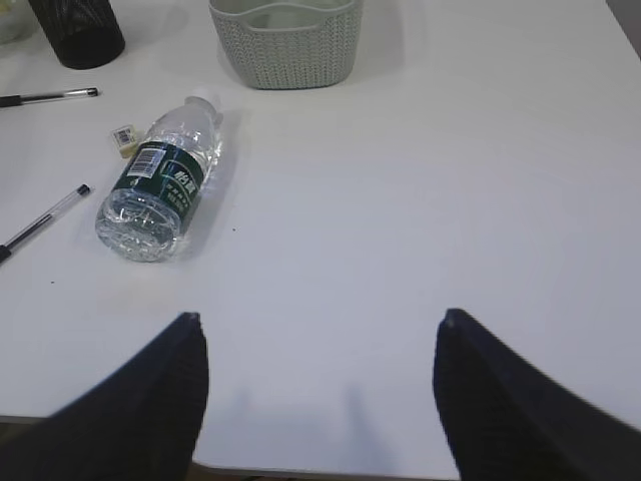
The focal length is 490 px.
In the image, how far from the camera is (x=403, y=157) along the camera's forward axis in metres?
0.458

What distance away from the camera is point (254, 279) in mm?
386

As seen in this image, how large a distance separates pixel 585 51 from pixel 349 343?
16.78 inches

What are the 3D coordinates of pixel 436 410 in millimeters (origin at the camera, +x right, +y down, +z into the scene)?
(73, 122, 317)

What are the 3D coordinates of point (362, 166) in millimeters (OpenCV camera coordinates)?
(37, -50, 454)

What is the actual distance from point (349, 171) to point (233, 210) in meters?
0.111

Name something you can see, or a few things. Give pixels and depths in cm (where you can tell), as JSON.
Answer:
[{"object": "basket", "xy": [285, 45], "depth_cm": 47.7}, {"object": "eraser", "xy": [125, 136], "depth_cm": 48.3}, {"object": "water bottle", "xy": [161, 180]}]

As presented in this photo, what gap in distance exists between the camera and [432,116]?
491mm

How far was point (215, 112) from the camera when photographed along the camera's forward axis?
0.474 metres

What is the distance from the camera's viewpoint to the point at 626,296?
14.06 inches

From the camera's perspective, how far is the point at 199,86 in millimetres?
546

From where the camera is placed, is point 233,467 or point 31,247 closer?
point 233,467

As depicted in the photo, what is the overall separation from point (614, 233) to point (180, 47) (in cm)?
50.3

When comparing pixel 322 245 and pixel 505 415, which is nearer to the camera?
pixel 505 415

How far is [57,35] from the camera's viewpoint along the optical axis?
550 mm

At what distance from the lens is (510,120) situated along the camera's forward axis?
0.479m

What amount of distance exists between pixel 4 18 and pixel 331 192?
47.2cm

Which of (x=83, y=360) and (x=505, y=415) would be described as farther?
(x=83, y=360)
